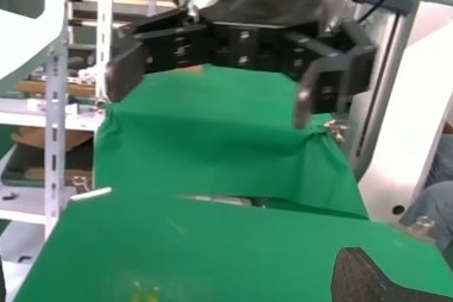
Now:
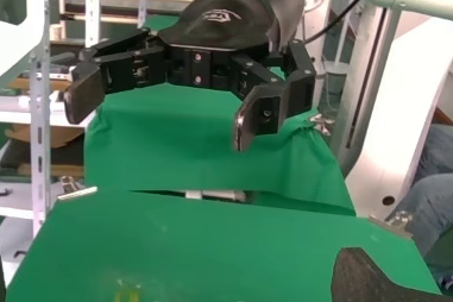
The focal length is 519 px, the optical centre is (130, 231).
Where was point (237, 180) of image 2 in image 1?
[249, 185]
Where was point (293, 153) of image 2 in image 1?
[306, 159]
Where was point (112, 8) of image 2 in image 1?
[121, 15]
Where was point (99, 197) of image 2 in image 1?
[113, 198]
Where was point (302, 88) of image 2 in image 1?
[362, 65]
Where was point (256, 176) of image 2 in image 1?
[268, 181]
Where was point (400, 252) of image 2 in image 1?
[423, 258]
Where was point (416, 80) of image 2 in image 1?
[428, 88]
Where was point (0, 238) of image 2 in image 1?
[6, 242]
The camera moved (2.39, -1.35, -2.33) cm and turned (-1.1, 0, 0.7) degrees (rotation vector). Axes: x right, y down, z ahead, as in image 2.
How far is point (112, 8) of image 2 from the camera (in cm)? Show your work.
Match in image 1: (121, 15)
Lens distortion: small
Corrected for the turn = (121, 15) rotated by (1.1, 0, -0.7) degrees = (118, 3)
Shift in x = 118 - 112 = 6 px, too small to triangulate
Depth ~ 252.5 cm
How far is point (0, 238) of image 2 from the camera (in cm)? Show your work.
Match in image 1: (6, 242)
Lens distortion: small
Corrected for the turn = (6, 242) rotated by (1.1, 0, -0.7) degrees = (6, 234)
Shift in x = 6 - 0 = 6 px, too small to triangulate
Depth ~ 193.3 cm
